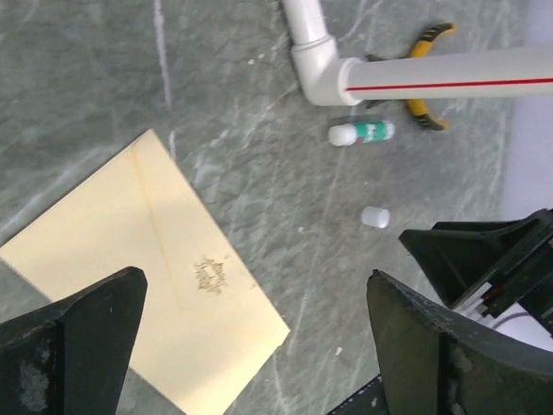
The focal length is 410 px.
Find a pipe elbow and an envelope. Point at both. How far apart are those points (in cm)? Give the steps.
Pipe elbow: at (323, 70), depth: about 29.7 cm
Envelope: at (132, 220), depth: about 25.5 cm
Gap in the image plane: about 16.8 cm
Depth gap = 29.7 - 25.5 = 4.2 cm
Straight-line distance = sqrt(gap in the image plane^2 + depth gap^2) = sqrt(16.8^2 + 4.2^2) = 17.3 cm
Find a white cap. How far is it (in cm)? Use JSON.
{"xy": [375, 216], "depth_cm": 40.8}
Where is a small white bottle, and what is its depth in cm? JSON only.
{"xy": [370, 131], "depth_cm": 36.8}
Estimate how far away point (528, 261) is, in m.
0.279
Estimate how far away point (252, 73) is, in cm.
29.5
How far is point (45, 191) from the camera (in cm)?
22.0
